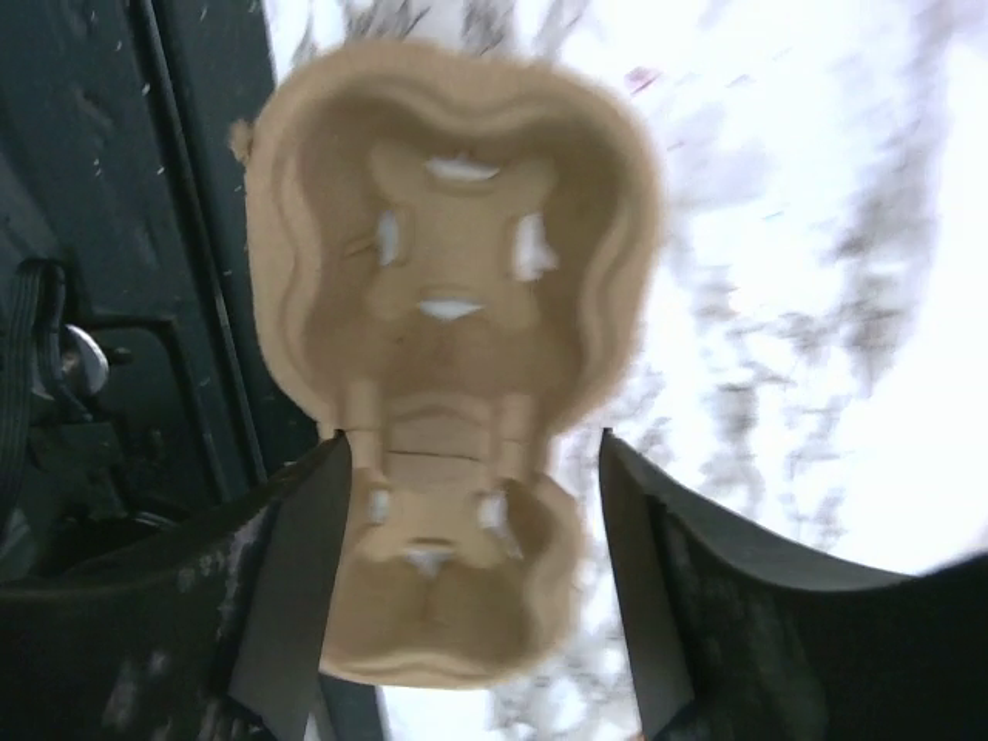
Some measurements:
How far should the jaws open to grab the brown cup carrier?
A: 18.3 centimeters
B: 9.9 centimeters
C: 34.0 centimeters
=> B: 9.9 centimeters
